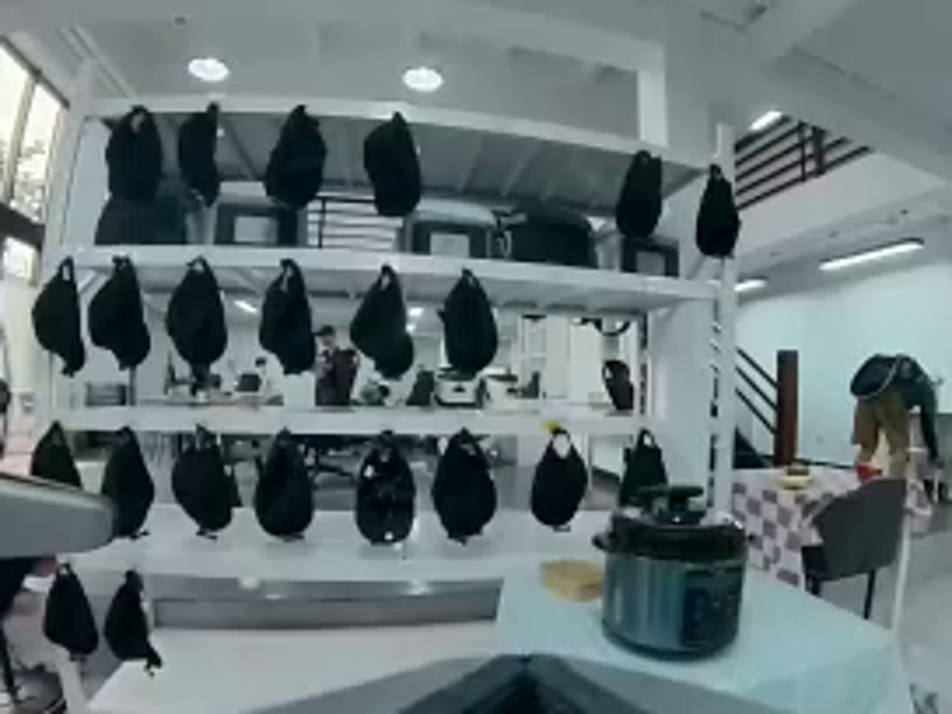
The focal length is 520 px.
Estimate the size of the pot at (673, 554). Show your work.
Physical size: about 28.6 cm
Edge pixels: (670, 488), (670, 652)
Apparent size = 652 - 488 = 164 px
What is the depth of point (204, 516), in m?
1.15
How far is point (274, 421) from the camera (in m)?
1.24
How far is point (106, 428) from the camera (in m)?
1.10
